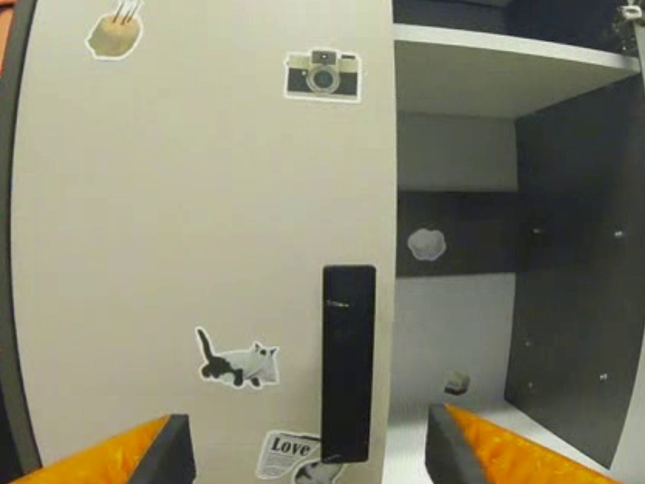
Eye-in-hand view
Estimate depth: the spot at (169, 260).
29.6 cm
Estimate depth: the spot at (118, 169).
28.7 cm
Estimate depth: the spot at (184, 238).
29.6 cm
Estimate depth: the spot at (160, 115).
28.8 cm
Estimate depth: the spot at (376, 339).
29.4 cm
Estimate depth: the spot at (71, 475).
10.4 cm
